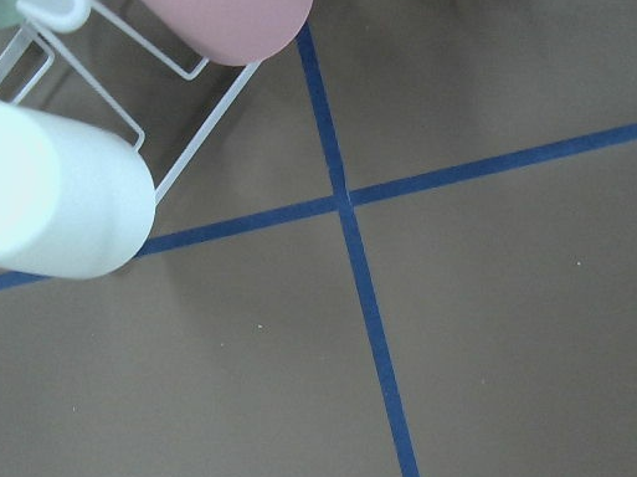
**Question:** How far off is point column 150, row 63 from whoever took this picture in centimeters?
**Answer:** 35.3

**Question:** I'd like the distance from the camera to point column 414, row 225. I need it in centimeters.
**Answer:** 34.5

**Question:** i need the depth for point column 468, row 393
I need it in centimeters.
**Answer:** 34.0

